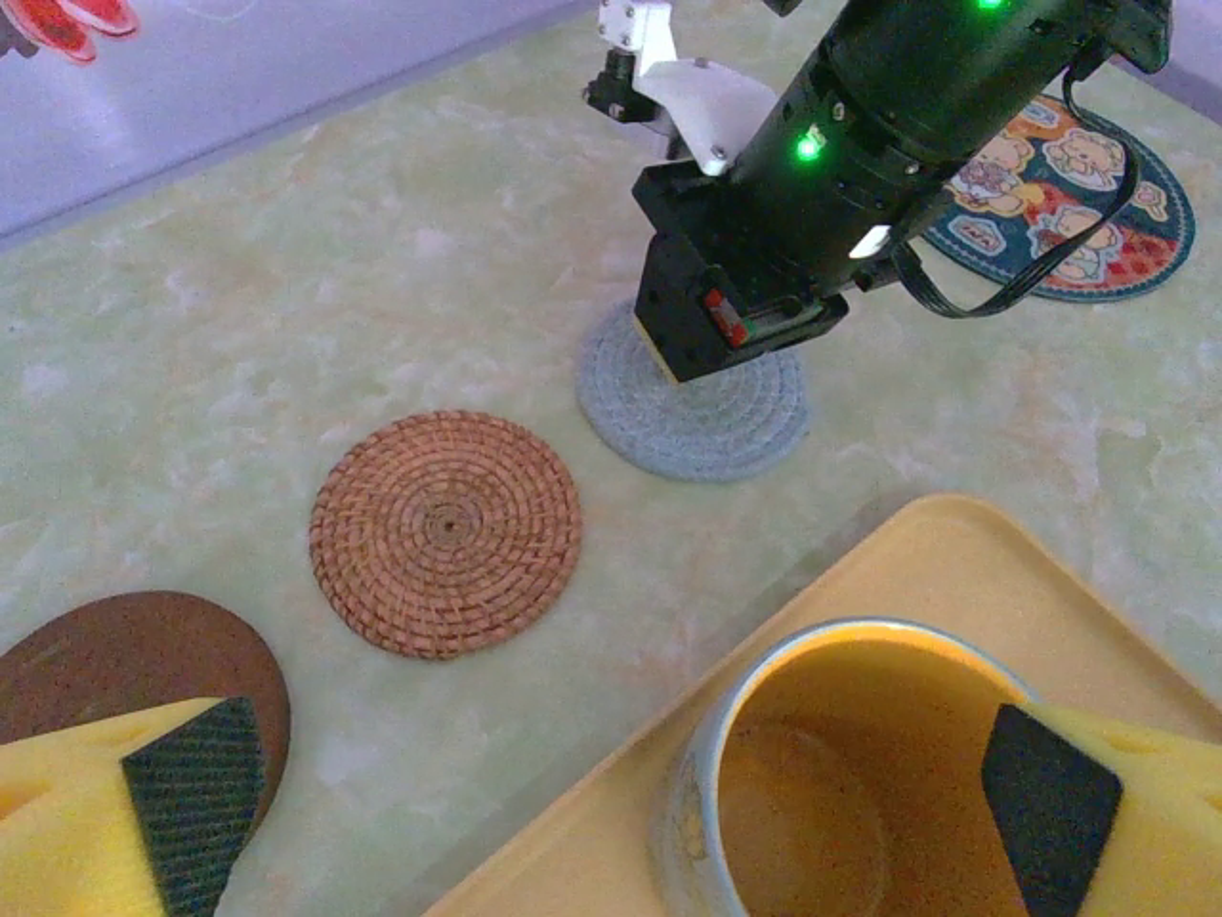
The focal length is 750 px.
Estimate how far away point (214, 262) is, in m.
0.368
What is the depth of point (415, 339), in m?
0.352
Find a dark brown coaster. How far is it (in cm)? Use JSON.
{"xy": [125, 654], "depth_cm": 26.3}
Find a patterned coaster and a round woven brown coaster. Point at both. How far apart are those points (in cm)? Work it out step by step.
Patterned coaster: at (728, 425), depth ≈ 33.4 cm
Round woven brown coaster: at (447, 516), depth ≈ 30.4 cm
Difference in the image plane ≈ 12.4 cm
Depth difference = 33.4 - 30.4 = 3.0 cm
Straight-line distance = sqrt(difference in the image plane^2 + depth difference^2) = sqrt(12.4^2 + 3.0^2) = 12.8 cm
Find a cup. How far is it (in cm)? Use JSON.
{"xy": [825, 793], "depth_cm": 25.4}
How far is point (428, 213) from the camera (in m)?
0.395
